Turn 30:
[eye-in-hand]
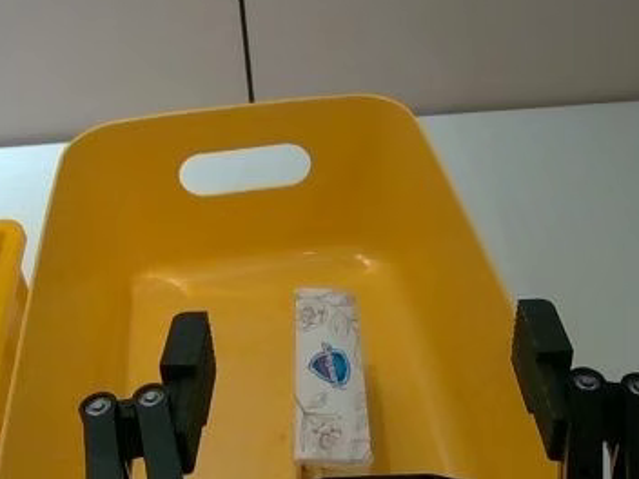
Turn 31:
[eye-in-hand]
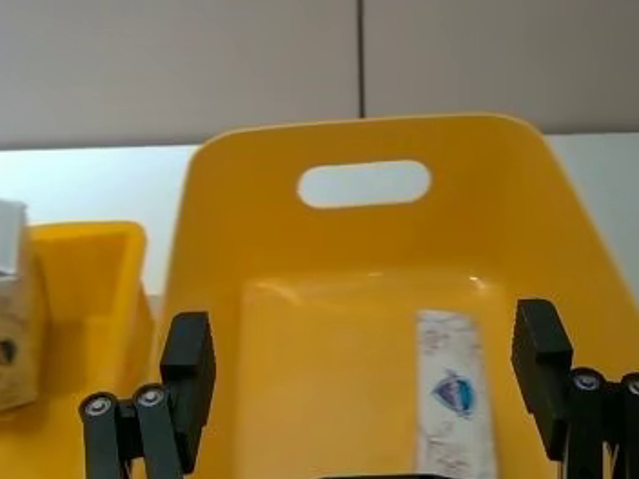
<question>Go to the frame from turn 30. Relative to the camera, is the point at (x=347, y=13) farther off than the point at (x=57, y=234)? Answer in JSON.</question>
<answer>{"result": true}</answer>
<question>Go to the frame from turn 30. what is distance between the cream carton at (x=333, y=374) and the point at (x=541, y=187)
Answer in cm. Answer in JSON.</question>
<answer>{"result_cm": 27.8}</answer>
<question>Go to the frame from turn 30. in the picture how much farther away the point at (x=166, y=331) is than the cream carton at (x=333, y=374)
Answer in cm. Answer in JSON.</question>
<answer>{"result_cm": 11.4}</answer>
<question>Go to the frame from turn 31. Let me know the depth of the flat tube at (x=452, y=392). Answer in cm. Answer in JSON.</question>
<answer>{"result_cm": 32.3}</answer>
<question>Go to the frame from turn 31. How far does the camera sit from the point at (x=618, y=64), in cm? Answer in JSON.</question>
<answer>{"result_cm": 56.3}</answer>
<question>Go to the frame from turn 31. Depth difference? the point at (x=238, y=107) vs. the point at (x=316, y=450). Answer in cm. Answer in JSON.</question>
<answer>{"result_cm": 21.9}</answer>
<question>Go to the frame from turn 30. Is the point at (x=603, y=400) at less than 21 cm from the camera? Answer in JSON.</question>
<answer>{"result": true}</answer>
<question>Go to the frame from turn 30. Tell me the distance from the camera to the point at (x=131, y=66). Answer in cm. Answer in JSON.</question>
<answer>{"result_cm": 57.8}</answer>
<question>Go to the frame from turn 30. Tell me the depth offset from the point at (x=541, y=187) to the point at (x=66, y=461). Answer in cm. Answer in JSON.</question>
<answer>{"result_cm": -22.4}</answer>
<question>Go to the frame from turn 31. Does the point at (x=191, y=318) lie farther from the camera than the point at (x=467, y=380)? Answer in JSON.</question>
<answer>{"result": false}</answer>
